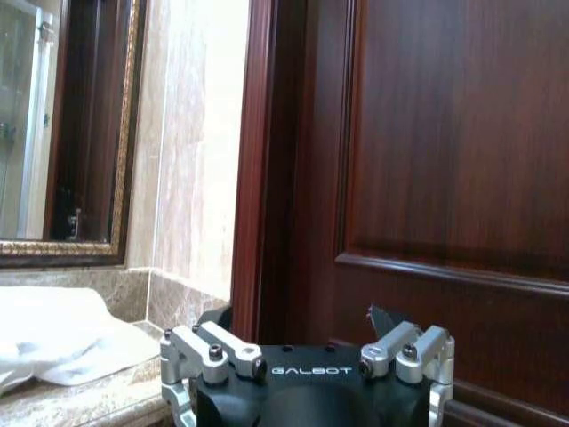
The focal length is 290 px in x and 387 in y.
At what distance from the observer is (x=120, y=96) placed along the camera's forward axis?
31.48 inches

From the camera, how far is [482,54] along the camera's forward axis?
0.480 meters

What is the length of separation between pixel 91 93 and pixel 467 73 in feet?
5.898

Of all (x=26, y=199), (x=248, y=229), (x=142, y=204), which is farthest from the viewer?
(x=26, y=199)

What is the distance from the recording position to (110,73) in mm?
1441

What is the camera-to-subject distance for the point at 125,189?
2.649 feet

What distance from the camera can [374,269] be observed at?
566mm

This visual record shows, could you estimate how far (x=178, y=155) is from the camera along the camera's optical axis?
85.2cm

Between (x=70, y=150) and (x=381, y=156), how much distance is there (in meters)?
1.715

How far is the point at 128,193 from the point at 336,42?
2.096ft

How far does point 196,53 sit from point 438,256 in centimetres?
75.1

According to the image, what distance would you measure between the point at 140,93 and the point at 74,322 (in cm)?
51.6

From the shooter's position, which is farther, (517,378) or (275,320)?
(275,320)

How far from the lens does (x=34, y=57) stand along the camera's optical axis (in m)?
1.862

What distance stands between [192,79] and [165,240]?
0.364 m

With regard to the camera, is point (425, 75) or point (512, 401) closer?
point (512, 401)

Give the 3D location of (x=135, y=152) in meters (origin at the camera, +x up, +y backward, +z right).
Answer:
(0.140, -0.841, -0.445)

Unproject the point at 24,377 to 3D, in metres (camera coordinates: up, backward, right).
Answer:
(-0.204, -0.481, -0.442)

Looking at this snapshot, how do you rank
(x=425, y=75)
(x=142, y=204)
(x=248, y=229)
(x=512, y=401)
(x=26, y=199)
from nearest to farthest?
1. (x=512, y=401)
2. (x=425, y=75)
3. (x=248, y=229)
4. (x=142, y=204)
5. (x=26, y=199)

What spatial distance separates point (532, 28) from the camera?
0.443 meters

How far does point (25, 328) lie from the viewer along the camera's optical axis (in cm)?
49.0

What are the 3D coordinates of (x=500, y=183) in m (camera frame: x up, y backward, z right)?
(0.038, -0.452, 0.336)

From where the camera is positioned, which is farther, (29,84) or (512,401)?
(29,84)
